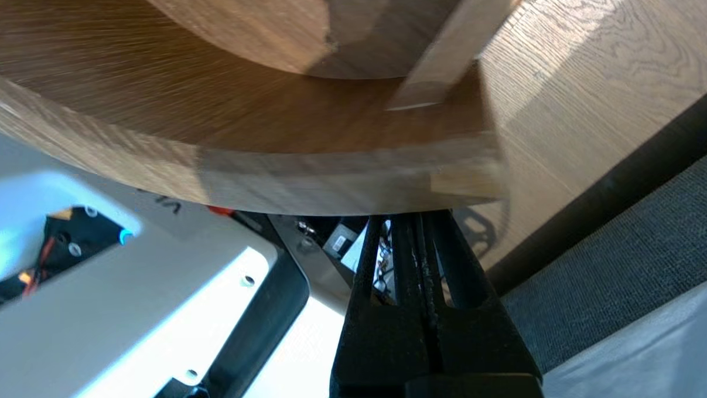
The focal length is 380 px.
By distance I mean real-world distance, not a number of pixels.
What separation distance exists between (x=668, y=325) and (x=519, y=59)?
412mm

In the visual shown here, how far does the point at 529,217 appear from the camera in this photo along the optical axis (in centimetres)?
73.4

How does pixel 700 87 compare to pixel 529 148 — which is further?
pixel 529 148

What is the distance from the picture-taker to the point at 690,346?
37.1cm

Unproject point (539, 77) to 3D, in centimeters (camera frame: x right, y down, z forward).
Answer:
(29.5, -19.4, 58.7)

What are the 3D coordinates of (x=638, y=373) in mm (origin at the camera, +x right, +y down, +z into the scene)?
(314, 191, 401)

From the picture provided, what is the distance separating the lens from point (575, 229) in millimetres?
719

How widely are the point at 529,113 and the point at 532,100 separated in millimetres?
24

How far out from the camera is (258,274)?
0.274 meters

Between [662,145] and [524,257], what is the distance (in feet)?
1.044

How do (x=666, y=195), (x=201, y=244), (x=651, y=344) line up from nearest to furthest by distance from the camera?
(x=201, y=244) < (x=651, y=344) < (x=666, y=195)

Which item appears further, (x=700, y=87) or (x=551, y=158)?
(x=551, y=158)

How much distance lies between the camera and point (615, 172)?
0.639m

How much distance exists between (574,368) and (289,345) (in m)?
0.390

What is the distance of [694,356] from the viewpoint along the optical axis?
0.364m

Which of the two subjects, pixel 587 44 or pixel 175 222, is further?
pixel 587 44

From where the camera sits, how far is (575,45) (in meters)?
0.527

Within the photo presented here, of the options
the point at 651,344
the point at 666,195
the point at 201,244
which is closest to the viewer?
the point at 201,244

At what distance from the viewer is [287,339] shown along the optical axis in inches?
10.72

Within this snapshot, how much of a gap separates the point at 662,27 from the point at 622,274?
13.05 inches

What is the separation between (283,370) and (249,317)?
0.157 ft

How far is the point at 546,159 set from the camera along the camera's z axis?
670 millimetres

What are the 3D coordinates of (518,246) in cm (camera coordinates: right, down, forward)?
(34.3, 9.9, 77.2)
